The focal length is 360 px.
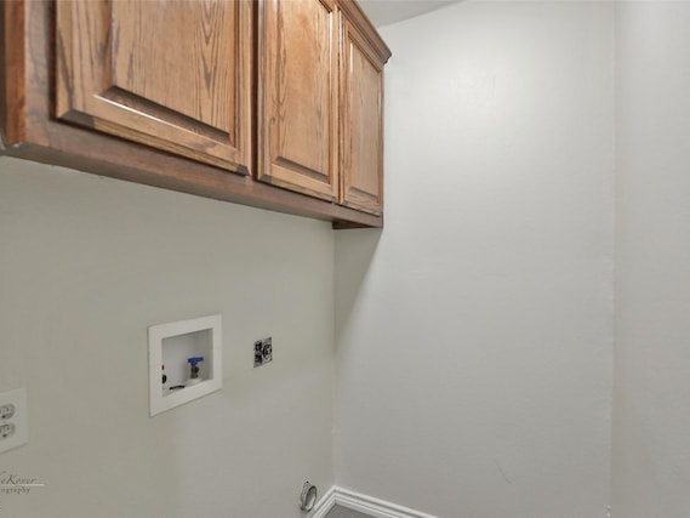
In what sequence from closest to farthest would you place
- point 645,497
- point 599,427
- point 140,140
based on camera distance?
point 140,140 → point 645,497 → point 599,427

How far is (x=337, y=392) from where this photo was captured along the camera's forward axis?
76.3 inches

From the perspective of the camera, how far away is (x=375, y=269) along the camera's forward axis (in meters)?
1.84

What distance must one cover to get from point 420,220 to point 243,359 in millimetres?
1019

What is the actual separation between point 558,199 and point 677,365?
0.83 meters

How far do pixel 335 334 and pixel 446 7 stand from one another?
167 centimetres

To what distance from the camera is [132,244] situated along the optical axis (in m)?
0.92

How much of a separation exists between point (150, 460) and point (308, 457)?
0.91m

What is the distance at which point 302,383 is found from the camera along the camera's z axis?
1675 millimetres

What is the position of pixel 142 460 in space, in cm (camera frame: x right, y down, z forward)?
(-54, 54, 94)

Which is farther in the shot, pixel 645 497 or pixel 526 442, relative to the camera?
pixel 526 442

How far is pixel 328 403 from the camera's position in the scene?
1.89 m

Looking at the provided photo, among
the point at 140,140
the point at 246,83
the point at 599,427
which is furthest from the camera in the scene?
the point at 599,427

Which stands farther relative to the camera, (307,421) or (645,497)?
(307,421)

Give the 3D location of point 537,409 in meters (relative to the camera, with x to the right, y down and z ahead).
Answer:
(0.81, 0.63, 1.54)

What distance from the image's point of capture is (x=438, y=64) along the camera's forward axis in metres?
1.69

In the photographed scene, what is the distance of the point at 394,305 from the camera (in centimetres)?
180

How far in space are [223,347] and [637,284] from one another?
135 centimetres

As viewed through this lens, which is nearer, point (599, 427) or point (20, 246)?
point (20, 246)

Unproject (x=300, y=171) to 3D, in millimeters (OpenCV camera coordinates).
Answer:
(-139, -268, 1100)

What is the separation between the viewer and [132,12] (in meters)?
0.61

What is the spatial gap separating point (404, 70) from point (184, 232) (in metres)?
1.32

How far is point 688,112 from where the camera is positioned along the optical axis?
0.81m
